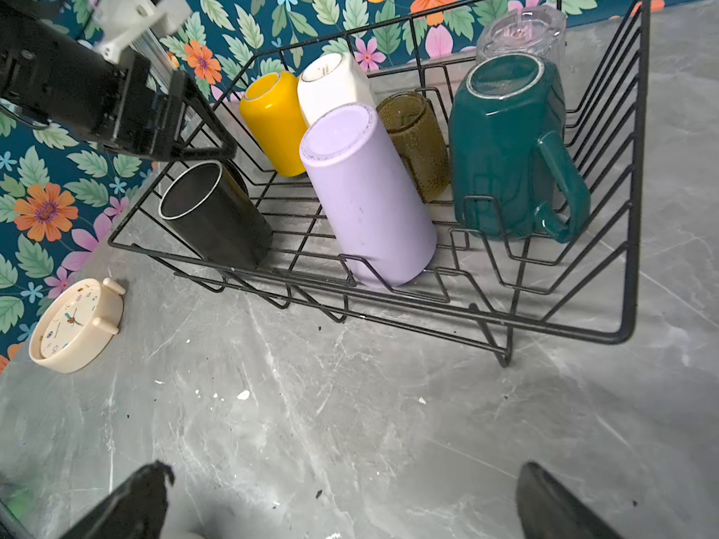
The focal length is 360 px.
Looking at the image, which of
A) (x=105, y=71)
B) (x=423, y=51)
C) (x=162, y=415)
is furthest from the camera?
(x=423, y=51)

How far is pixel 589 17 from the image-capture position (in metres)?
0.494

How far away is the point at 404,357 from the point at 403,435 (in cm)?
6.0

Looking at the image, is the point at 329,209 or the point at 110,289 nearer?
the point at 329,209

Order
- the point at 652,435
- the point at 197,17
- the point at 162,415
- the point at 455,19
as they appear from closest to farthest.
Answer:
the point at 652,435, the point at 162,415, the point at 455,19, the point at 197,17

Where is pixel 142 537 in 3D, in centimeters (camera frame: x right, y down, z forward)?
(-5.0, 5.8, 7.8)

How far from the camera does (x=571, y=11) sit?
0.496 m

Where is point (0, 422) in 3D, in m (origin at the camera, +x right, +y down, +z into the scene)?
(-0.500, 0.199, 0.463)

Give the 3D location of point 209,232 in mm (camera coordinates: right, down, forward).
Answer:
(-154, -35, 358)

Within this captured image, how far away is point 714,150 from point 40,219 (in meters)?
0.937

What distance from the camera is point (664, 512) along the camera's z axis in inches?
8.29

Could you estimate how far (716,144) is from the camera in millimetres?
322

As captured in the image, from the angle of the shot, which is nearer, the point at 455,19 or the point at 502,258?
the point at 502,258

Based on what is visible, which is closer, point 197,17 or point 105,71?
point 105,71

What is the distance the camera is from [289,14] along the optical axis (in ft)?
2.017

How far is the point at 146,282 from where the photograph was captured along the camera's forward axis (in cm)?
51.8

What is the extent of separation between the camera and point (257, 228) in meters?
0.404

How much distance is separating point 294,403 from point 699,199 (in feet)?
1.207

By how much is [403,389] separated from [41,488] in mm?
423

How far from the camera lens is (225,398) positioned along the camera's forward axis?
35.4 centimetres

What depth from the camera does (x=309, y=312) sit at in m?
0.376

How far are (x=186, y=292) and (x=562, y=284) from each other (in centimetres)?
43.0

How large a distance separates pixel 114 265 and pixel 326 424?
1.607 feet
